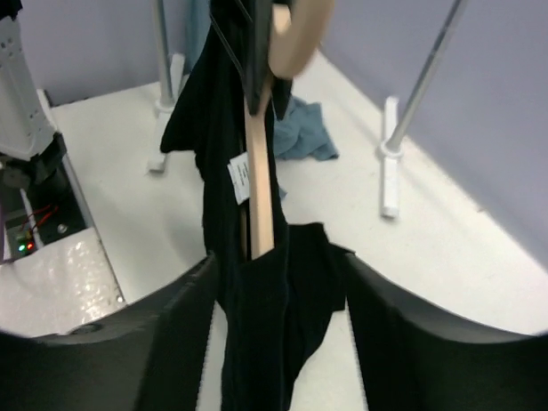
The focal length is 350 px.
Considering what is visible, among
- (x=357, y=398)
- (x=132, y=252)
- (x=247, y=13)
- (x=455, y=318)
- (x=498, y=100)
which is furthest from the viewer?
(x=498, y=100)

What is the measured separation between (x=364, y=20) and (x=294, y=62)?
891mm

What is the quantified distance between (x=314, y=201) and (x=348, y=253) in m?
0.14

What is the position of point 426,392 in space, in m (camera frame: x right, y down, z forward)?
(0.028, 0.034, 0.062)

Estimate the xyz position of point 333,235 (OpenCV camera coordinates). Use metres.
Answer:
(0.112, 0.056, 0.656)

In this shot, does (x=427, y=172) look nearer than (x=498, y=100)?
No

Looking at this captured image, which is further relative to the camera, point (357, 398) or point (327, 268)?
point (327, 268)

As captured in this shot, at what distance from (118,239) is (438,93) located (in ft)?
2.37

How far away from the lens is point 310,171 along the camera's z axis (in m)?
0.74

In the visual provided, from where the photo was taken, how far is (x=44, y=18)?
68.8 centimetres

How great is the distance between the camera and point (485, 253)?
0.67 m

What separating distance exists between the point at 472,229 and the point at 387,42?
1.583 feet

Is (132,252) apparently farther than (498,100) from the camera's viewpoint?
No

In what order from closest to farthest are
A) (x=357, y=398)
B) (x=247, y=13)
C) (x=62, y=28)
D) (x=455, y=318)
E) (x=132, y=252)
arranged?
(x=455, y=318) < (x=247, y=13) < (x=357, y=398) < (x=132, y=252) < (x=62, y=28)

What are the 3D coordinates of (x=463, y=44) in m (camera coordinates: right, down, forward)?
(0.376, -0.320, 0.680)

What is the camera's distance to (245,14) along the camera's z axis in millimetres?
163

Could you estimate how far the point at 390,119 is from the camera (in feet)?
2.75

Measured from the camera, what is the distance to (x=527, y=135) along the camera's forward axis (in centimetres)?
63.7

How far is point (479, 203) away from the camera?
744 mm

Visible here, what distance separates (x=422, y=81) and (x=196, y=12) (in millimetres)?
512

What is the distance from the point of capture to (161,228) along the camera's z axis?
0.63m

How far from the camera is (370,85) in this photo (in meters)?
0.93

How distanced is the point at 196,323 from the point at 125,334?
38mm
